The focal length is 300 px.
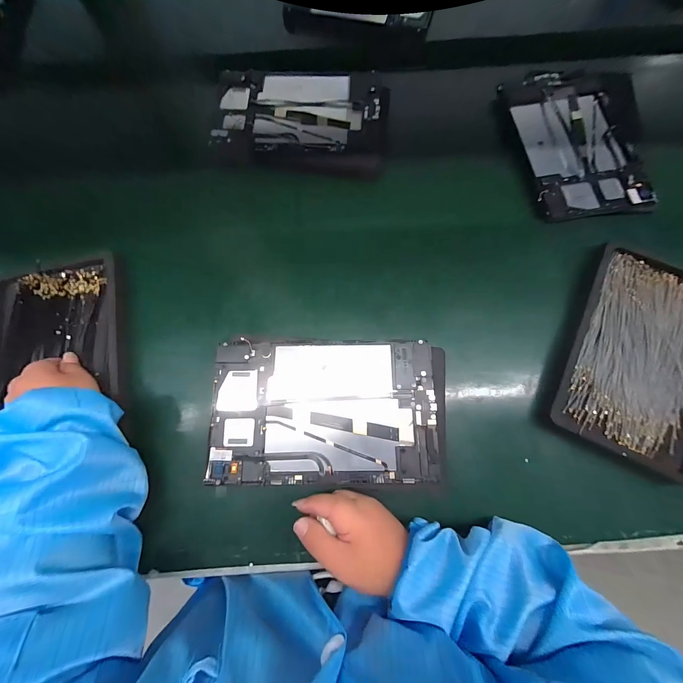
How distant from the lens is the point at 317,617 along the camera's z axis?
9.43 inches

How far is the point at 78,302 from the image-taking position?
14.43 inches

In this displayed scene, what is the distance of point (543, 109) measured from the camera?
440 millimetres

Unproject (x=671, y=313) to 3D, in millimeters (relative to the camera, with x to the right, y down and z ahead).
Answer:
(383, -33, 347)

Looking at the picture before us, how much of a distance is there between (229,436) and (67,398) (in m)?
0.145

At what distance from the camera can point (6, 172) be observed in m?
0.537

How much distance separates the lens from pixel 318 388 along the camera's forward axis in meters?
0.328

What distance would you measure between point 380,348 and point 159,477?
285 millimetres

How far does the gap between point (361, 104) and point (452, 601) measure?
1.904 feet

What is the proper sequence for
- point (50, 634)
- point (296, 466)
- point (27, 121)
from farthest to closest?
point (27, 121)
point (296, 466)
point (50, 634)

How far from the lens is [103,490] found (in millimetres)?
267

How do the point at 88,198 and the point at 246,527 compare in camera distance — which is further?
the point at 88,198

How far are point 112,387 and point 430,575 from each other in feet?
1.217

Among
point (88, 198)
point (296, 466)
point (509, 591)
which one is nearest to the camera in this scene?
point (509, 591)

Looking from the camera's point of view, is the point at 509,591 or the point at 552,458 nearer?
the point at 509,591

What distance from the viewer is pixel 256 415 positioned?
0.321m

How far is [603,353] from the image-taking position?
0.340m

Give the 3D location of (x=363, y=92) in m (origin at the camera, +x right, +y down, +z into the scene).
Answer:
(0.032, -0.362, 0.434)

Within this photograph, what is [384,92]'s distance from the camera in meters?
0.434

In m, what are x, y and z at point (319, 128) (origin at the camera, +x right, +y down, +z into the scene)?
(-0.031, -0.304, 0.426)

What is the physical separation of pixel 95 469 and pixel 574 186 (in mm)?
634

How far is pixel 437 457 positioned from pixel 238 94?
0.568 meters

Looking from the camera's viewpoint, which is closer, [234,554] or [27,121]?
[234,554]
